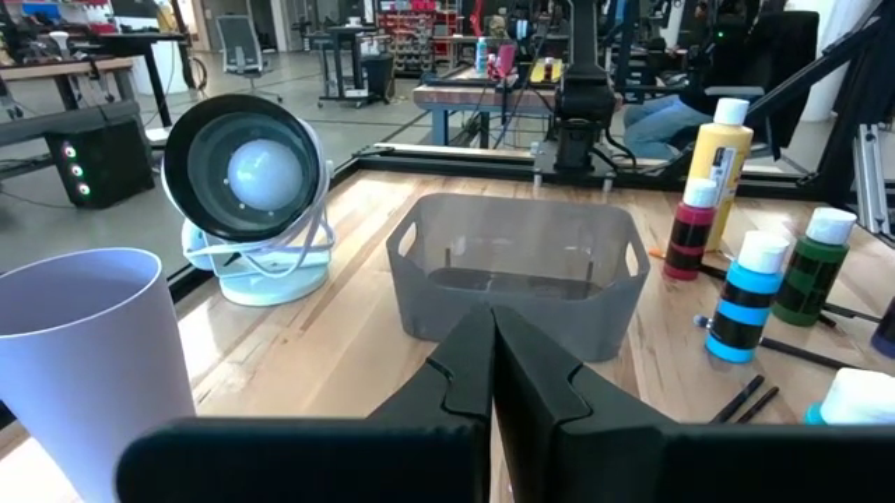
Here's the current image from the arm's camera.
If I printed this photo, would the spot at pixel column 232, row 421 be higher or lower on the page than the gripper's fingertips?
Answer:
lower
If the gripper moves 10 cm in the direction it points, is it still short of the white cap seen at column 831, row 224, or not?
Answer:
yes
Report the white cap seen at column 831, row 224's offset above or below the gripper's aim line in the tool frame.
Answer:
down by 4.2 cm
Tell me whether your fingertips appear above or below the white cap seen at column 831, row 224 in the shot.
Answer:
below
